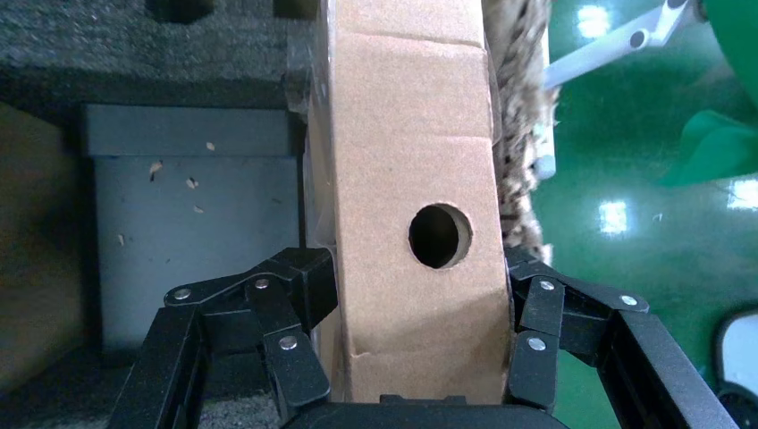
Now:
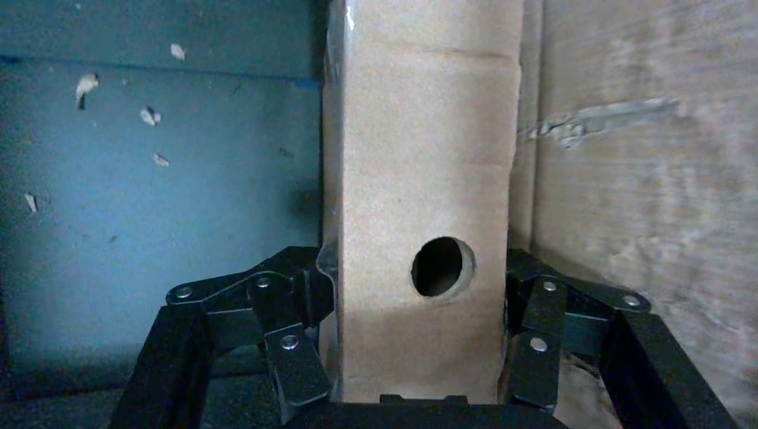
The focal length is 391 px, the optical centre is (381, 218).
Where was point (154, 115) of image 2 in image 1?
[194, 182]
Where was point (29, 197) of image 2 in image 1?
[120, 236]
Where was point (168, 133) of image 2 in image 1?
[203, 193]
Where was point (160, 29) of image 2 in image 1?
[199, 135]
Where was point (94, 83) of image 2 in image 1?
[159, 166]
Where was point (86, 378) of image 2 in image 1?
hidden
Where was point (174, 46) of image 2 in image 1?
[208, 143]
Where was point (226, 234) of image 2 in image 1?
[239, 255]
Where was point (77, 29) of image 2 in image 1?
[152, 137]
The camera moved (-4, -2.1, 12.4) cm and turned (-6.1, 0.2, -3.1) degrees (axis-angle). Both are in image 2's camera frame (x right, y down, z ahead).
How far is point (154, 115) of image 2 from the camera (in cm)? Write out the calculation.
Match in image 1: (194, 182)
Lens distortion: small
Without the rotation = (194, 182) rotated by (6.1, -0.2, 3.1) degrees = (193, 129)
Disparity in x = 193 - 154 = 39 px
Pixels from centre = 193 - 381 = -188 px
Depth = (focal length * move right - pixels from centre * move ahead) / disparity = (391 * (-4) - (-188) * 12.4) / 39 = (-1564 - (-2331.2)) / 39 = 767.2 / 39 = 19.7 cm
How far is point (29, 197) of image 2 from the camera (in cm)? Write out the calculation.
Match in image 1: (120, 236)
Lens distortion: small
Without the rotation = (120, 236) rotated by (6.1, -0.2, 3.1) degrees = (118, 180)
Disparity in x = 118 - 29 = 89 px
Pixels from centre = 118 - 381 = -263 px
Depth = (focal length * move right - pixels from centre * move ahead) / disparity = (391 * (-4) - (-263) * 12.4) / 89 = (-1564 - (-3261.2)) / 89 = 1697.2 / 89 = 19.1 cm
